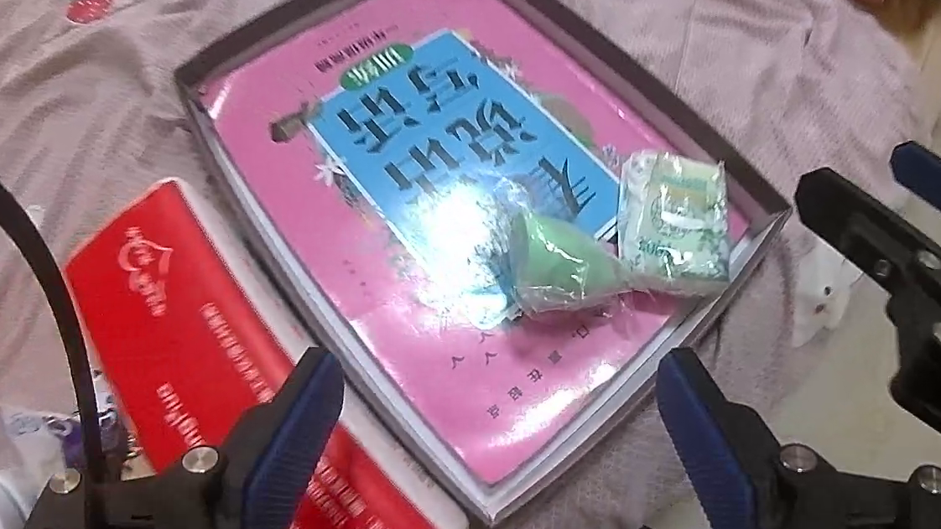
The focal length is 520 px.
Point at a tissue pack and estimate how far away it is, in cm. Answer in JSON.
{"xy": [674, 220], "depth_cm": 25.1}
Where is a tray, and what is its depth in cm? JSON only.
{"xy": [658, 108], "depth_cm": 29.6}
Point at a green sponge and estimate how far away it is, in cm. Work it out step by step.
Pixel: (553, 271)
Opposite edges: (509, 263), (611, 254)
Size in the image = sqrt((611 - 509)^2 + (263 - 254)^2) = 102 px
Actual size: about 4.5 cm
Distance = focal length * actual size / size in the image = 520 * 4.5 / 102 = 22.9 cm
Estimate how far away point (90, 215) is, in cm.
24.9
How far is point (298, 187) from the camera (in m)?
0.264
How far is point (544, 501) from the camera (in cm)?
20.9
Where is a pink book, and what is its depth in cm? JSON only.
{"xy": [427, 149], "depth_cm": 28.1}
